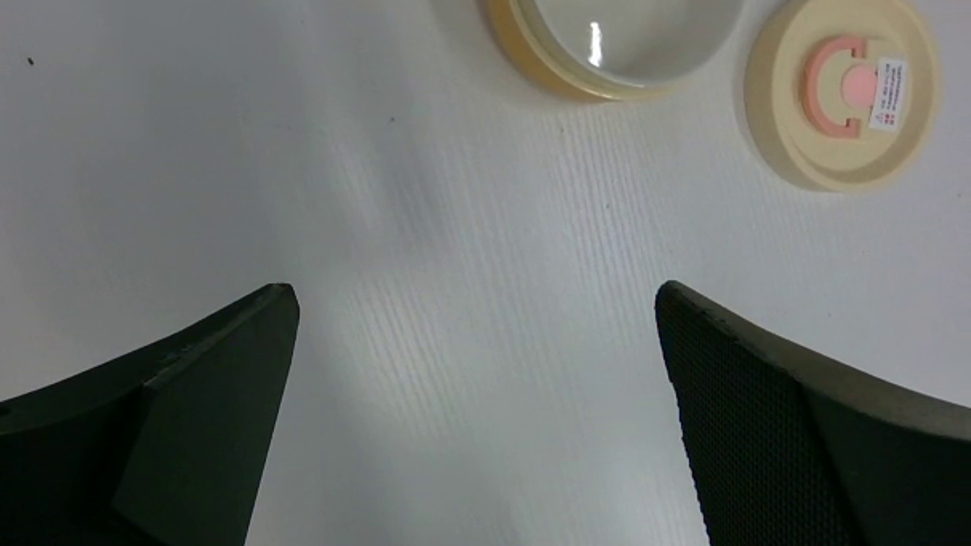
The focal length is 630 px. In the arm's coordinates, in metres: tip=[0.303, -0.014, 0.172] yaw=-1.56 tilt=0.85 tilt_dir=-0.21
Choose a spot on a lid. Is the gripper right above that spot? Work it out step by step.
Lid: pixel (845, 64)
Spot straight below the gripper: (396, 245)
Gap right in the picture ≈ 0.244 m
Gap up in the picture ≈ 0.092 m
Picture right, in the arm's axes = (cos(yaw), sin(yaw)) = (cos(-1.56), sin(-1.56)) = (0.011, -1.000)
Picture up, in the arm's axes = (-sin(yaw), cos(yaw)) = (1.000, 0.011)
Move = gap right × picture right + gap up × picture up = 0.244 × (0.011, -1.000) + 0.092 × (1.000, 0.011) = (0.095, -0.243) m
Goal = tip + move = (0.303, -0.014) + (0.095, -0.243) = (0.398, -0.257) m
Length of the move = √(0.095² + (-0.243)²) = 0.261 m
Lined up (within 0.02 m)? 0.261 ≥ 0.02, so no
